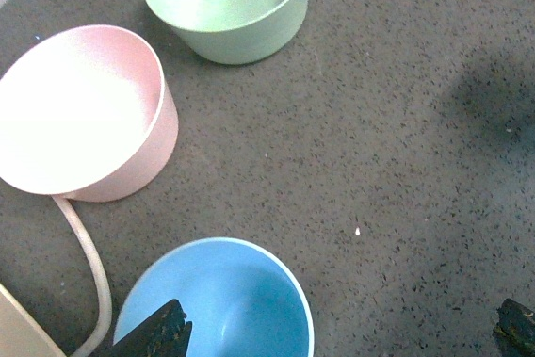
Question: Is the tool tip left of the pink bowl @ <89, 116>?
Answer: No.

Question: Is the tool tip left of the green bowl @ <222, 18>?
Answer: No.

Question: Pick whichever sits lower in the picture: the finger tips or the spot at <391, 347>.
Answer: The spot at <391, 347>.

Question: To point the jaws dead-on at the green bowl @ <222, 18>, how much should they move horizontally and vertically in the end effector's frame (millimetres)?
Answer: Left by 68 mm / up by 64 mm.

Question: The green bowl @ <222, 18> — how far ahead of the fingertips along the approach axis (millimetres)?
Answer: About 250 mm.

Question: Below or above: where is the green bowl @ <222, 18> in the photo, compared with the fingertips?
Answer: Above.

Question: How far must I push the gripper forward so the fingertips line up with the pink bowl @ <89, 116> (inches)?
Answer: About 8.0 in.

